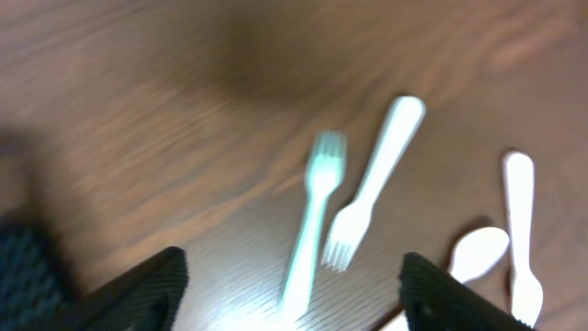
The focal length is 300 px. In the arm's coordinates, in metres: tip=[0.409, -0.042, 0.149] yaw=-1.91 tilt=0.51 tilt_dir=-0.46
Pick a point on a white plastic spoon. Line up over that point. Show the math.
White plastic spoon: at (480, 248)
Going straight down, the gripper lands at: (279, 219)
Error right in the picture: about 0.175 m
Error up in the picture: about -0.024 m
Picture right, in the arm's axes = (cos(yaw), sin(yaw)) = (cos(-1.91), sin(-1.91)) = (-0.333, -0.943)
Picture up, in the arm's axes = (-sin(yaw), cos(yaw)) = (0.943, -0.333)
Move = error right * picture right + error up * picture up = 0.175 * (-0.333, -0.943) + (-0.024) * (0.943, -0.333) = (-0.081, -0.157) m
Goal = tip + move = (0.409, -0.042) + (-0.081, -0.157) = (0.328, -0.199) m
Distance to move = sqrt((-0.081)^2 + (-0.157)^2) = 0.177 m
Lined up already (within 0.02 m)? 0.177 >= 0.02, so no
